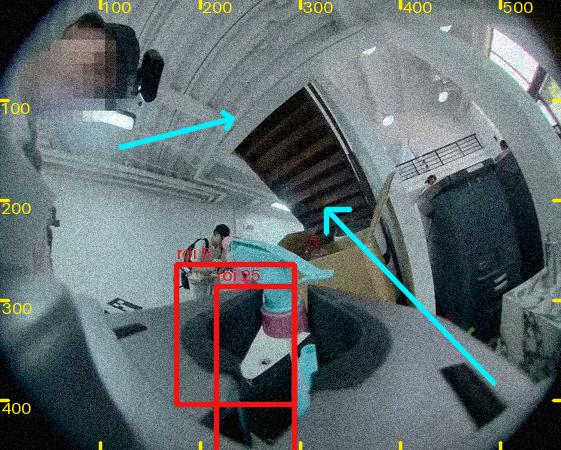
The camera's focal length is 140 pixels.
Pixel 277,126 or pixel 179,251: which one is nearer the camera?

Pixel 277,126.

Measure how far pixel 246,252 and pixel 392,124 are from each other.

Approx. 22.8 feet.

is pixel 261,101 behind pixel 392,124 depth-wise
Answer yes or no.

No.

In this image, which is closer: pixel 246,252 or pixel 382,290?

Pixel 246,252.

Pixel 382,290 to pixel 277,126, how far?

Approx. 6.0 feet.

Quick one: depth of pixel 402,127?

Approx. 11.6 feet.

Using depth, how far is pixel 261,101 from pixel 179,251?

Approx. 8.1 feet.

